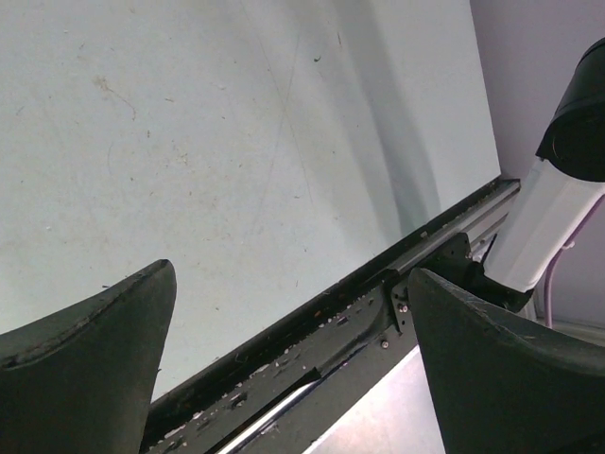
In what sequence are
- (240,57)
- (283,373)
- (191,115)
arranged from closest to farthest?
1. (191,115)
2. (240,57)
3. (283,373)

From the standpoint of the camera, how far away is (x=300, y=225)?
45.2 cm

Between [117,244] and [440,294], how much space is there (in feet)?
0.959

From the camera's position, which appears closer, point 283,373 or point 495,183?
point 283,373

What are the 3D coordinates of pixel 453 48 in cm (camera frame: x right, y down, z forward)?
(23.3, -27.5, 62.9)

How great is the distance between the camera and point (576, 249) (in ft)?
2.410

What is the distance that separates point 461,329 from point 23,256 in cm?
31.3

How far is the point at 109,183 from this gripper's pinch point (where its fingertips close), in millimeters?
242

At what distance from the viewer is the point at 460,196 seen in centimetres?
65.0

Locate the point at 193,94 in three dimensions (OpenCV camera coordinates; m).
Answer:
(-0.101, -0.123, 0.372)

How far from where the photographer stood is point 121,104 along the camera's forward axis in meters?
0.334

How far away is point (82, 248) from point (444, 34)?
578mm

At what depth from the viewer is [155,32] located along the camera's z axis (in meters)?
0.350

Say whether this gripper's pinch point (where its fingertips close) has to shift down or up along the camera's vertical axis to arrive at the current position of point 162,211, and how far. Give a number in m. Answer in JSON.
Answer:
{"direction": "up", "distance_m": 0.032}

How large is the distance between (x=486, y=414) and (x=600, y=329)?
85.9 cm

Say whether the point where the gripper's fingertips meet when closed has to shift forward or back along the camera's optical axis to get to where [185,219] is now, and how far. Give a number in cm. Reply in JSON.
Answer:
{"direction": "forward", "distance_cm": 22.1}

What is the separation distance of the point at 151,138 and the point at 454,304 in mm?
314

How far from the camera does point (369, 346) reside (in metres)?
0.513

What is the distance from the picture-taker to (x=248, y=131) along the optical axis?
40.9 centimetres

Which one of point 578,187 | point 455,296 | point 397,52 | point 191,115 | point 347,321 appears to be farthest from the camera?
point 397,52

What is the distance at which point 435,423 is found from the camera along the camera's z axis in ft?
2.011

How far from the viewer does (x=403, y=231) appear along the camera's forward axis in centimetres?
56.3

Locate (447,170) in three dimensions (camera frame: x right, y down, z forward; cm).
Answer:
(22.2, -8.6, 62.6)

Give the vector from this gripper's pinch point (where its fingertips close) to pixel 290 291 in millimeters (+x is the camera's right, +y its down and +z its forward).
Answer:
(-8, 53, 296)

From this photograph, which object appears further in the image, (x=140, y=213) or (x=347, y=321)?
(x=347, y=321)

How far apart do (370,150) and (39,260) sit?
1.243 feet

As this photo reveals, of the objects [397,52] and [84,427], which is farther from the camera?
[397,52]
